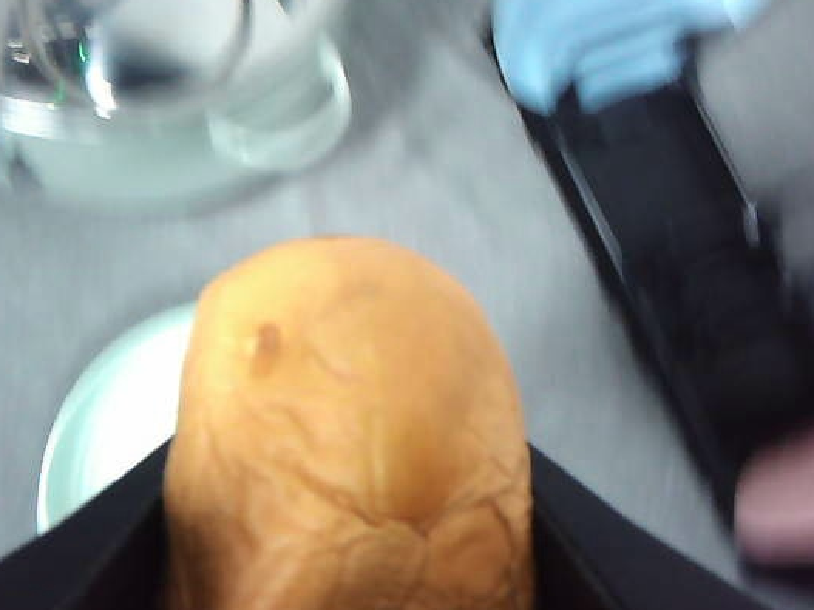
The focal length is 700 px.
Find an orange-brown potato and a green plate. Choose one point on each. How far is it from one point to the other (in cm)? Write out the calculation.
Orange-brown potato: pixel (349, 447), depth ~ 8.2 cm
Green plate: pixel (119, 422), depth ~ 39.9 cm
Difference in the image plane ~ 14.2 cm
Depth difference = 39.9 - 8.2 = 31.7 cm
Total distance = sqrt(difference in the image plane**2 + depth difference**2) = sqrt(14.2**2 + 31.7**2) = 34.7 cm
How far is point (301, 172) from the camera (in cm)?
44.9
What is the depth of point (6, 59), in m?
0.400
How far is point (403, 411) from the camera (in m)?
0.085
